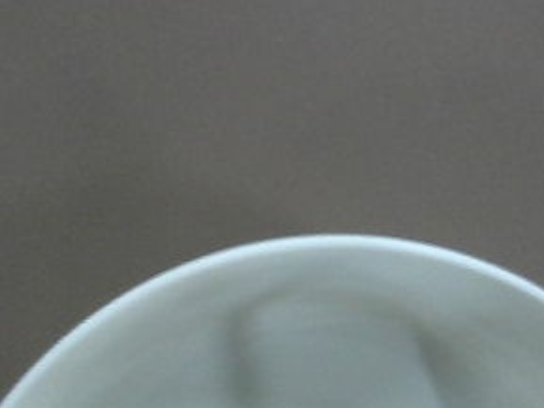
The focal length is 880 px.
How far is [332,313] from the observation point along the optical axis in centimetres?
16.1

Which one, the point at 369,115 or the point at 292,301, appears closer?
the point at 292,301

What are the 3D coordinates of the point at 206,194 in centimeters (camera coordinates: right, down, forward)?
(-1.3, -0.2, 17.4)

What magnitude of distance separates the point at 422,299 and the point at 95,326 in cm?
5.5

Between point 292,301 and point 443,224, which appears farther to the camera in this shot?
point 443,224

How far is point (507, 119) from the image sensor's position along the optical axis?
7.02 inches

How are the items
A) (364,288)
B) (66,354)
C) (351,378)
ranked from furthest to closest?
(351,378), (364,288), (66,354)

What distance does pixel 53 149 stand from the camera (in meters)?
0.173

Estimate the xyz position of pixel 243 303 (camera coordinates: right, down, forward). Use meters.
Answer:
(-0.005, 0.017, 0.152)

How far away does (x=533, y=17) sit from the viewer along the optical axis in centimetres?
18.0

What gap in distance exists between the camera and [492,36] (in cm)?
17.9

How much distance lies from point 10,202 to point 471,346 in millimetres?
92

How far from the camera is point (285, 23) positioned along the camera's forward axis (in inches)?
6.98

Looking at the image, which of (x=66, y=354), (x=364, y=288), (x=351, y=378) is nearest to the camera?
(x=66, y=354)

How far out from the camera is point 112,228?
0.567 feet

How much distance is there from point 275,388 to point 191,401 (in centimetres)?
1.6

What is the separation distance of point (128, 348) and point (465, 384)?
0.201ft

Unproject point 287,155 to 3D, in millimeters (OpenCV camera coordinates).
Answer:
(3, -10, 176)

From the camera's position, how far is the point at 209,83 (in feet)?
0.576

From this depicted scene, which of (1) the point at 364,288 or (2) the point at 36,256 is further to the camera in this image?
(2) the point at 36,256

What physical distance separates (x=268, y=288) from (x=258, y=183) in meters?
0.035

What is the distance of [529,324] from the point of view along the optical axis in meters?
0.136
